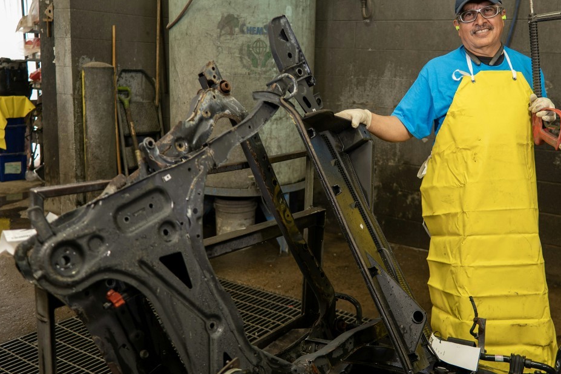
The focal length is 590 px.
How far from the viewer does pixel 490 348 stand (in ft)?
7.52

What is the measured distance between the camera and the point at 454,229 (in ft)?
7.60

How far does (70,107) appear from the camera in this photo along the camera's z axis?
483 centimetres

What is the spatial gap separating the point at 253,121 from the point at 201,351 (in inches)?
26.0

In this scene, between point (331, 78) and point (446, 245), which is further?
point (331, 78)

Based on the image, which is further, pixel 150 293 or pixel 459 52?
pixel 459 52

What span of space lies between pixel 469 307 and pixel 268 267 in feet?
6.57

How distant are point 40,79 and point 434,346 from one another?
216 inches

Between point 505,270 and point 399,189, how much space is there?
226 centimetres

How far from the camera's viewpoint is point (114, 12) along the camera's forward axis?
488cm

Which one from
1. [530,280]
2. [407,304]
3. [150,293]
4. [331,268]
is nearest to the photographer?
[150,293]

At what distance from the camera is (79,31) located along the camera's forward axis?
470 cm

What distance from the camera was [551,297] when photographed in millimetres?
3679

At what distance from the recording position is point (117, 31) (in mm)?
4933

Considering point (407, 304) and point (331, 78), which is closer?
point (407, 304)

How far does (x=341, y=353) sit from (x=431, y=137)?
2.38 metres

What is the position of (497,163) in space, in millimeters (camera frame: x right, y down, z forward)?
(836, -92, 2244)

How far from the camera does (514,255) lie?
2.27m

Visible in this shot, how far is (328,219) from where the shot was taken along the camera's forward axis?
503 centimetres

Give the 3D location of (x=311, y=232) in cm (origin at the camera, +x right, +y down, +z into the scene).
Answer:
(14, 20, 266)

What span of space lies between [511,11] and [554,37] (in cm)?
33

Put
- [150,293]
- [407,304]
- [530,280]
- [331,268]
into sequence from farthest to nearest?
[331,268], [530,280], [407,304], [150,293]

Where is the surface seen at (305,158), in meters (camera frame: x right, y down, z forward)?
(0.19, -0.21, 4.26)
